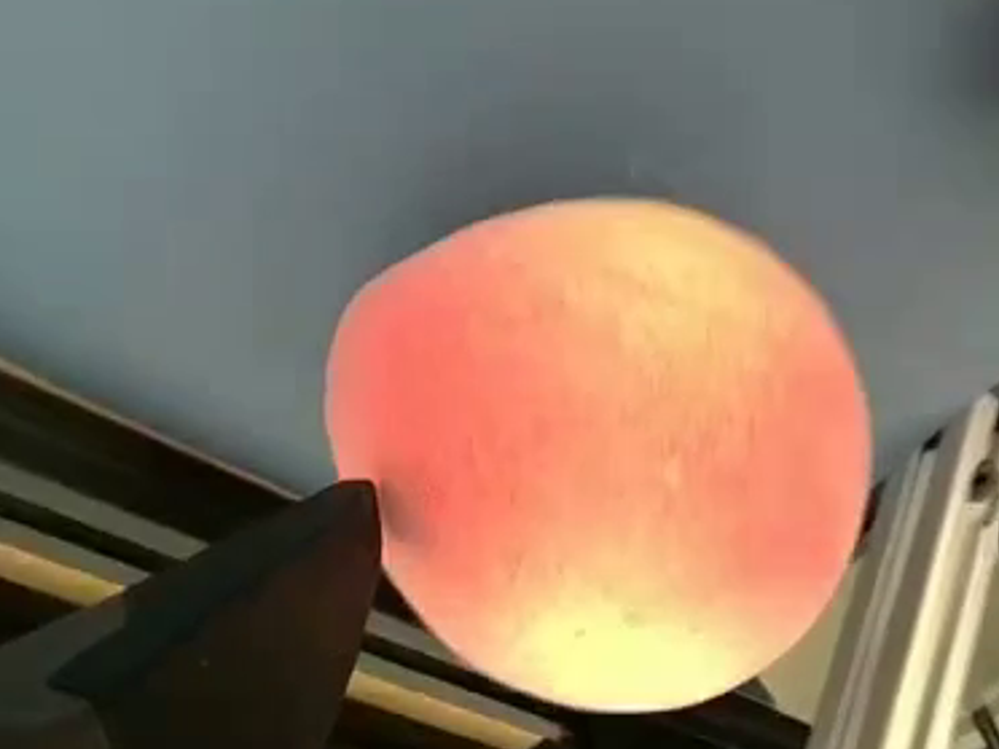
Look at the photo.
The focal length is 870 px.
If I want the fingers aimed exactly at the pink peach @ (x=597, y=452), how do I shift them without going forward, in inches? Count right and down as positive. [-0.4, -0.4]
